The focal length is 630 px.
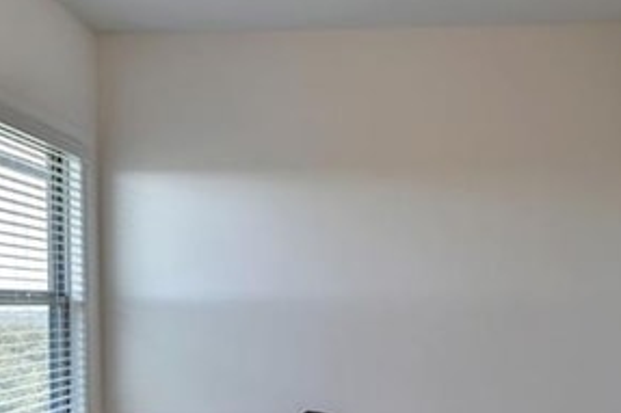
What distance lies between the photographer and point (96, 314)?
335 cm

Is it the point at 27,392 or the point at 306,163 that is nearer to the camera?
the point at 27,392

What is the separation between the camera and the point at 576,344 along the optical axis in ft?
9.88

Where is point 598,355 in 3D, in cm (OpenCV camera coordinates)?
(147, 75, 299)

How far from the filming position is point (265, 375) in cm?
321

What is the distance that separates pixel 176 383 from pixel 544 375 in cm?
189

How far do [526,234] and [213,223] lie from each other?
5.26ft

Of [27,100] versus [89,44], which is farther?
[89,44]

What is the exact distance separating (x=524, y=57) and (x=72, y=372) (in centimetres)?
273

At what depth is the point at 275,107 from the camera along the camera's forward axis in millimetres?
3422

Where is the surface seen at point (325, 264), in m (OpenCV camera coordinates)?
(0.09, 0.31, 3.26)

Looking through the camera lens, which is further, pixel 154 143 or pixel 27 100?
pixel 154 143

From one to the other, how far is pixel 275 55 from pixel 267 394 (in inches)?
68.3

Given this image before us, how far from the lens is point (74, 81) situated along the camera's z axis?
339cm

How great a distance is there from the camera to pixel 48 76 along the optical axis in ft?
10.4

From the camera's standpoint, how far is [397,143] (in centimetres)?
330

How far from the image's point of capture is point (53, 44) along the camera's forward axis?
324cm

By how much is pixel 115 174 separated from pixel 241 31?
38.1 inches

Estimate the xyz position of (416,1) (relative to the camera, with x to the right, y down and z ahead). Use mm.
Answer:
(512, -937, 3084)

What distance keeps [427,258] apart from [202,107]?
54.5 inches

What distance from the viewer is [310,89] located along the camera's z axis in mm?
3414
